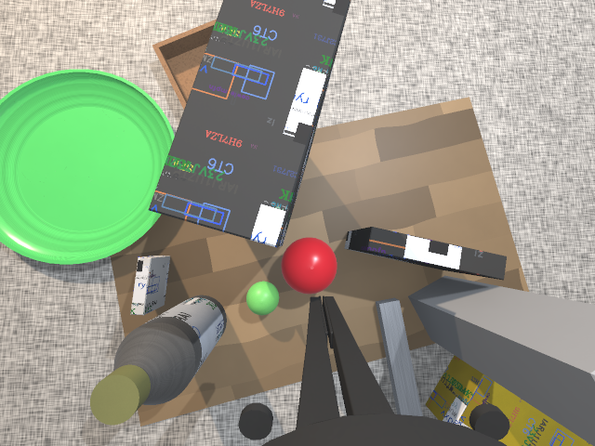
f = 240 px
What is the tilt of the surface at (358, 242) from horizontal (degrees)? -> 90
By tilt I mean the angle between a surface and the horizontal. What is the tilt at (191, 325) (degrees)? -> 90
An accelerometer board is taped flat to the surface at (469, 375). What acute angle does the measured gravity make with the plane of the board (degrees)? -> 0
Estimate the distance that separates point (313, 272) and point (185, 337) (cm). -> 13
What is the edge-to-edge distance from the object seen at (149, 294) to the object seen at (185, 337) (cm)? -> 2
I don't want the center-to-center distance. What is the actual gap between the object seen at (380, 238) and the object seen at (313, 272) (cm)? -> 2
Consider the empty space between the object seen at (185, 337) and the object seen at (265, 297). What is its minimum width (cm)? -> 3
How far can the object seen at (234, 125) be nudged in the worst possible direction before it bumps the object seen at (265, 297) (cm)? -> 5
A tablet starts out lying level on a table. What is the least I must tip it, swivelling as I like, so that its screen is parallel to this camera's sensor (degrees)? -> 6
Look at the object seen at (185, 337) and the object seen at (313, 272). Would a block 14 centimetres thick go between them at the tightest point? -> no
